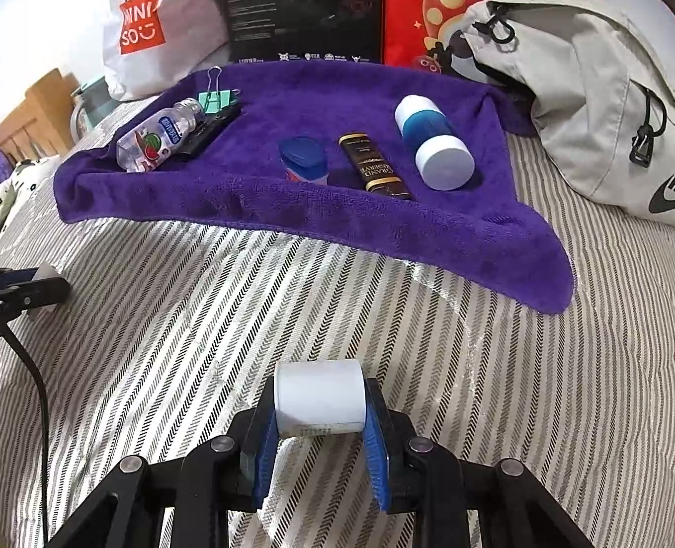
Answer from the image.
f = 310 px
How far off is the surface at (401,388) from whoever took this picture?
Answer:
Approx. 5 inches.
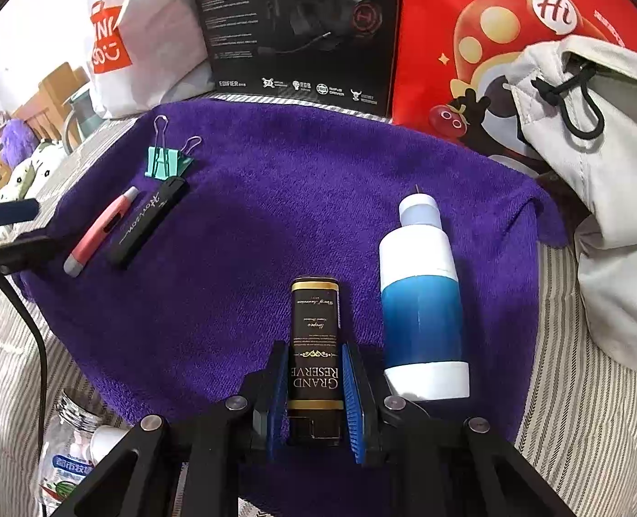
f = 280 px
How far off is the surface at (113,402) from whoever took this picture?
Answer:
Approx. 3 inches.
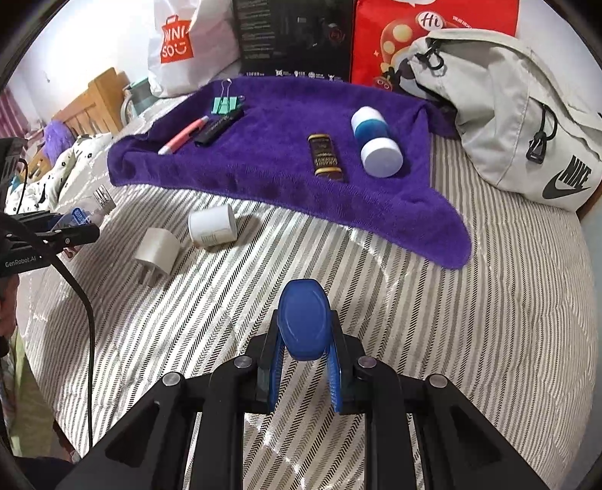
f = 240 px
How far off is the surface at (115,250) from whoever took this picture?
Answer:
Approx. 7 inches.
